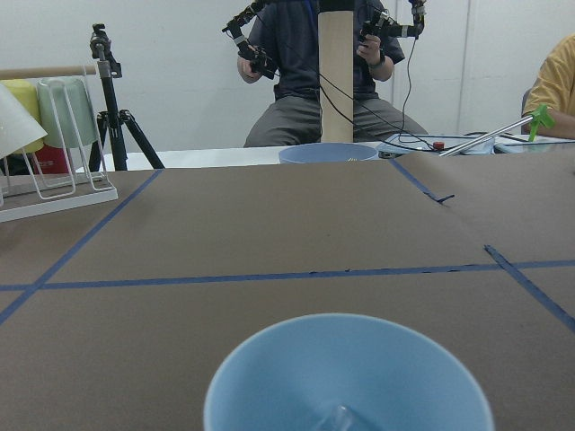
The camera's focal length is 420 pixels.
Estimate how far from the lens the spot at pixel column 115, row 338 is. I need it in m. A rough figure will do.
0.29m from the camera.

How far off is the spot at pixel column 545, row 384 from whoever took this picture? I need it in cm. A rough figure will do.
I'd say 23cm.

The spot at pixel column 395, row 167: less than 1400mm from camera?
yes

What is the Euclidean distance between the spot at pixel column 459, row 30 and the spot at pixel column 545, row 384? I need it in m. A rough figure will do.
It's about 2.63m.

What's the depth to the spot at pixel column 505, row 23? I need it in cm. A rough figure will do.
Maybe 241cm.

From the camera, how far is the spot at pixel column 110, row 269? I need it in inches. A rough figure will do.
Estimated at 15in.

